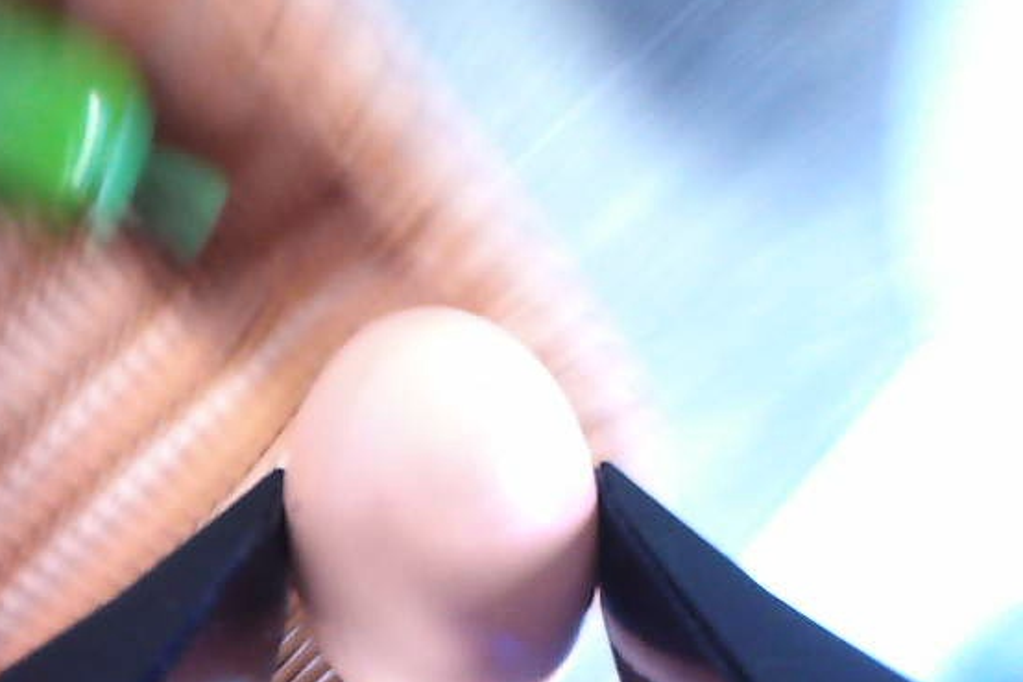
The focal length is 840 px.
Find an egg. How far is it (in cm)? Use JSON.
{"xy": [444, 507], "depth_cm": 9.0}
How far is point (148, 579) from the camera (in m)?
0.088
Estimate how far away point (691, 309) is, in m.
0.255
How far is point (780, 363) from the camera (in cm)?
26.8
